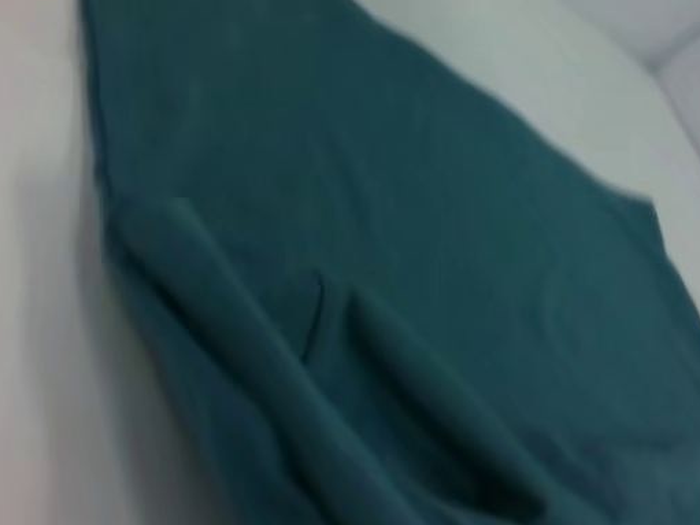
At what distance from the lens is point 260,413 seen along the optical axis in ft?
0.830

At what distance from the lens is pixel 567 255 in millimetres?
541

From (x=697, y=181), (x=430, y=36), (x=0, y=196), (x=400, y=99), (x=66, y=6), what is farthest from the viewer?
(x=697, y=181)

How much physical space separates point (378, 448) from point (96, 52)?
0.584 ft

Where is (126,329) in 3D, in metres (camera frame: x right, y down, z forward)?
(-0.066, 0.020, 0.245)

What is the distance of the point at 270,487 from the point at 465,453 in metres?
0.109

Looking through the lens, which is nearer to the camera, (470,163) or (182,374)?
(182,374)

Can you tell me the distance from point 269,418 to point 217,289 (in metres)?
0.044

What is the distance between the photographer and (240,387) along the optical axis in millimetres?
252

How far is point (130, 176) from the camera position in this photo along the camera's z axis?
0.281m

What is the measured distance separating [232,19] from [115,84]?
111 millimetres

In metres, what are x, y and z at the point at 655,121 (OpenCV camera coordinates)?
(0.351, -0.163, 0.989)

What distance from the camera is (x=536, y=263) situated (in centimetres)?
49.7

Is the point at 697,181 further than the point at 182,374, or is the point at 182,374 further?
the point at 697,181

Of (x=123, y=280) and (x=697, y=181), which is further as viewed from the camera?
(x=697, y=181)

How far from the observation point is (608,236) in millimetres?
623

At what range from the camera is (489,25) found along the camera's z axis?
2.378 feet

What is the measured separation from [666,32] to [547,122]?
0.472 m

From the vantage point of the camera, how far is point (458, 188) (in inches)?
18.81

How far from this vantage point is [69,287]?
24.0 cm

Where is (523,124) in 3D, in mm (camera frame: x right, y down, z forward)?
(129, -103, 629)

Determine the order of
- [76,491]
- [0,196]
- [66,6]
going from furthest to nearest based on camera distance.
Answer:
[66,6] > [0,196] > [76,491]

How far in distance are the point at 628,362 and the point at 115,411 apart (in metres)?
0.366
